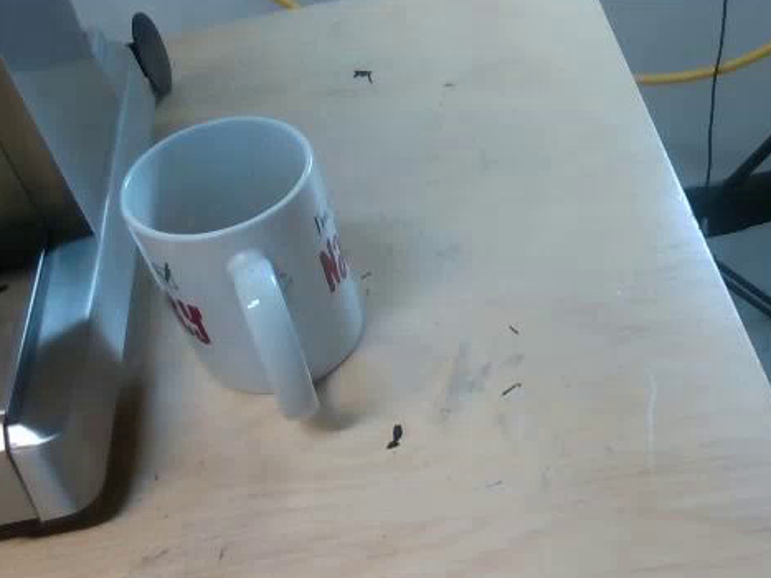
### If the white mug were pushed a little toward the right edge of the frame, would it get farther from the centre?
no

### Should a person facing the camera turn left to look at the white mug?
no

